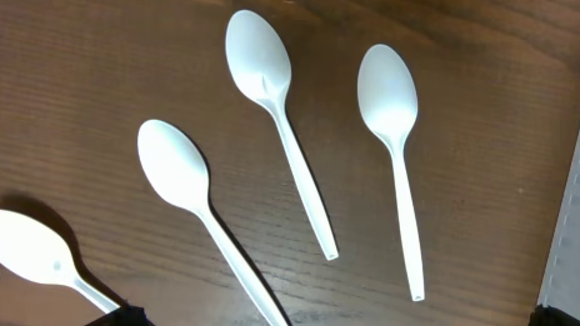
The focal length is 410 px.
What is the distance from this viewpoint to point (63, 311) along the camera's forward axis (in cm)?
28.3

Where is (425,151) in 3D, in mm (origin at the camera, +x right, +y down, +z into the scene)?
(89, -7, 259)

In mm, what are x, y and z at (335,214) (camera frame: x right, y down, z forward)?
(30, 34, 265)

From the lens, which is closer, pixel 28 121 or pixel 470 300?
pixel 470 300

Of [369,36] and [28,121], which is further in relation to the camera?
[28,121]

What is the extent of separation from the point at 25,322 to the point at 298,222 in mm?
196

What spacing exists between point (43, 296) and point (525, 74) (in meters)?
0.352

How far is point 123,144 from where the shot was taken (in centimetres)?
27.6

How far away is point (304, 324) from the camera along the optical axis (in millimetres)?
270

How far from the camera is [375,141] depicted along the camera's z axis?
262mm

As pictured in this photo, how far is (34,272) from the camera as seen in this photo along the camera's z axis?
275 millimetres

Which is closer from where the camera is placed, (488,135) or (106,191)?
(488,135)

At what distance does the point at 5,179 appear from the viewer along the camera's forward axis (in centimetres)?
28.3

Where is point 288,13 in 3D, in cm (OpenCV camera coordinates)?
(0.0, -9.5, 26.4)

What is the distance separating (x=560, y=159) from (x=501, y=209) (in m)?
0.051

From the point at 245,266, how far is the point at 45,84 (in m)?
0.173

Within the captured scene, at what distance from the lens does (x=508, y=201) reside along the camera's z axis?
25.6cm

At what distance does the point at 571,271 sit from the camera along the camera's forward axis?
224 millimetres

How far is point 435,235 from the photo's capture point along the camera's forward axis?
0.854 feet

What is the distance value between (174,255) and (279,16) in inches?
6.67

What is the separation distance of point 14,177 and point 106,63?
0.097m
